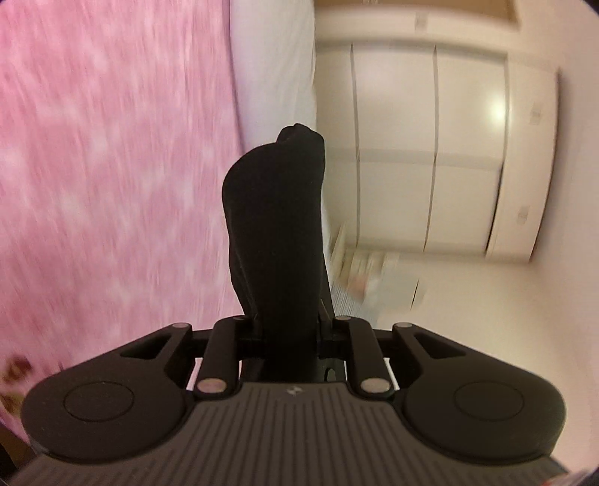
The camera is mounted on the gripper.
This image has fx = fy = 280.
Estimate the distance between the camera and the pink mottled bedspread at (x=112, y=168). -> roughly 401mm
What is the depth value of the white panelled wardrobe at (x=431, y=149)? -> roughly 1797mm
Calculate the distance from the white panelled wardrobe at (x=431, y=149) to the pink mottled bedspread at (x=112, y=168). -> roughly 1997mm
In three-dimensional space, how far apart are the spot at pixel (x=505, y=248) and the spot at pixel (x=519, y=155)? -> roughly 833mm
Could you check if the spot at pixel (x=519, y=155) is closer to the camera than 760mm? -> no
